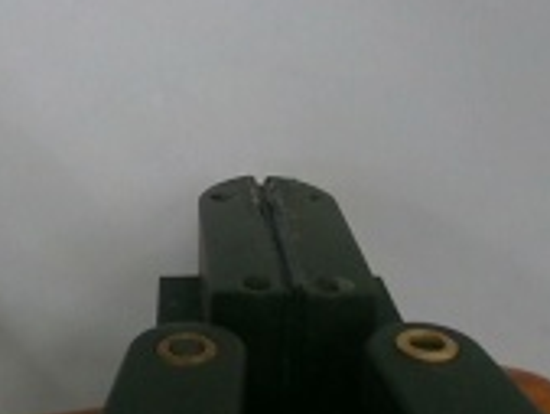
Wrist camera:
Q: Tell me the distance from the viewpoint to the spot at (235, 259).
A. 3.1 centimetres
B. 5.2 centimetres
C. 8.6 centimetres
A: C
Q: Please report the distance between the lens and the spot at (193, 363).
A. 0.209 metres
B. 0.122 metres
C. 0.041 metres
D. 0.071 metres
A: D
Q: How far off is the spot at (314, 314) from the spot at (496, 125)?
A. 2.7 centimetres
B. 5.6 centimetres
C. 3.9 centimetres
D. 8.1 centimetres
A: B
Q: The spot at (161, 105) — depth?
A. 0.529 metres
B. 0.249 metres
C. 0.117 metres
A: C
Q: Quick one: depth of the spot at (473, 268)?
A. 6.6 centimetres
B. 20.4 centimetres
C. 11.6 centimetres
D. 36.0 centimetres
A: C
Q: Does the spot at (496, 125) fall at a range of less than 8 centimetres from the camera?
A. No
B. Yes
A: A
